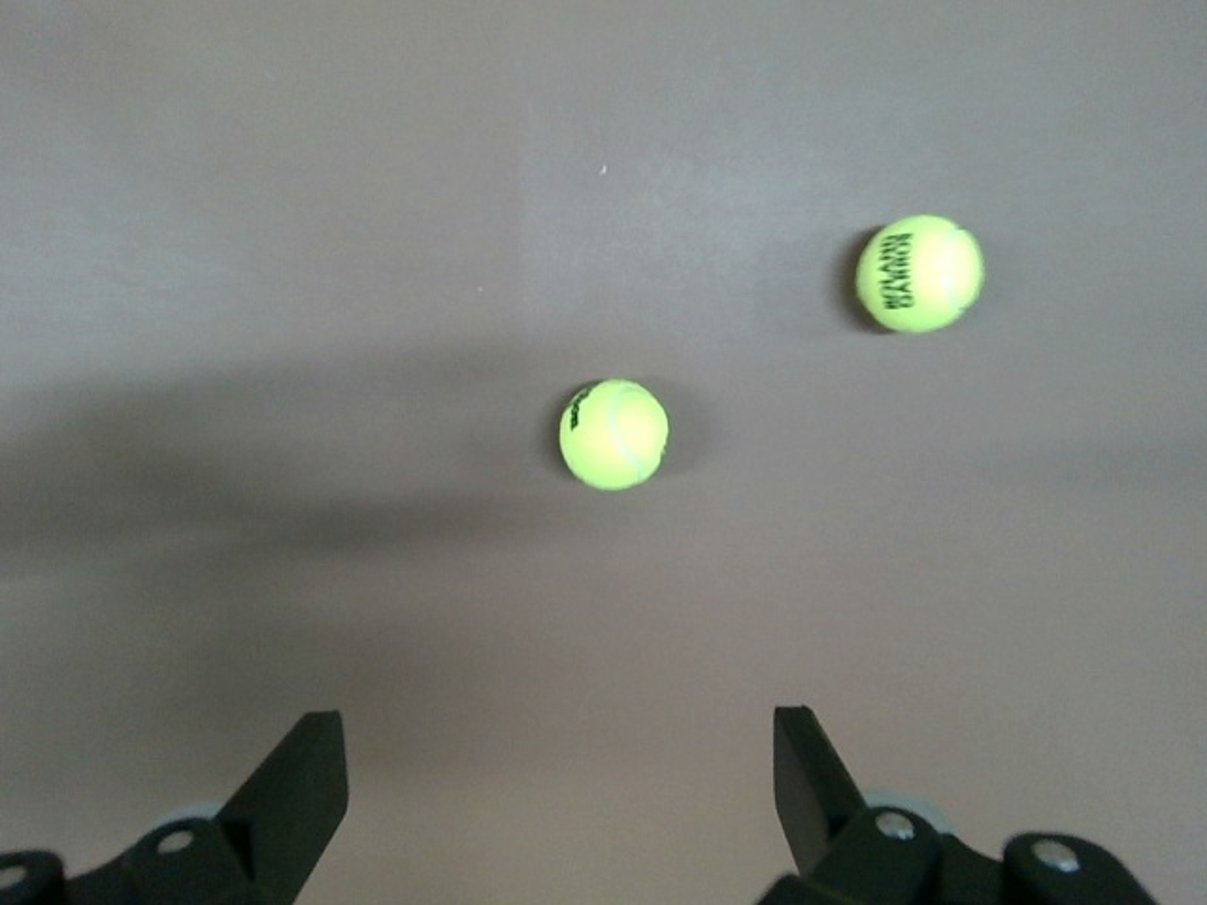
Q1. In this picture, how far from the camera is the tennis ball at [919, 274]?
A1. Around 41.3 centimetres

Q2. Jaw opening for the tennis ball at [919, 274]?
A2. Around 7.1 centimetres

